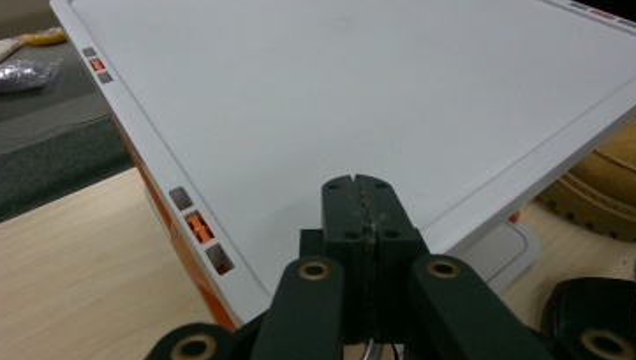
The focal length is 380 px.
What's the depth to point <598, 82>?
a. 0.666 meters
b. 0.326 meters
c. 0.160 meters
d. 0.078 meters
c. 0.160 meters
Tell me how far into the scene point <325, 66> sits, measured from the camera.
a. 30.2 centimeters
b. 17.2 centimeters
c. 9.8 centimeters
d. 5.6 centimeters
b. 17.2 centimeters
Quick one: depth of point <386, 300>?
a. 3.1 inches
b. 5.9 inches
a. 3.1 inches
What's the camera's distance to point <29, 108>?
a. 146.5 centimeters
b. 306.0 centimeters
a. 146.5 centimeters
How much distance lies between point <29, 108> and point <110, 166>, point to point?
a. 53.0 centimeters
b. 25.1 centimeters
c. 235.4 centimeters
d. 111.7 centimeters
a. 53.0 centimeters
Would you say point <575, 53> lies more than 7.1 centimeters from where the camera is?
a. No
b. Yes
b. Yes
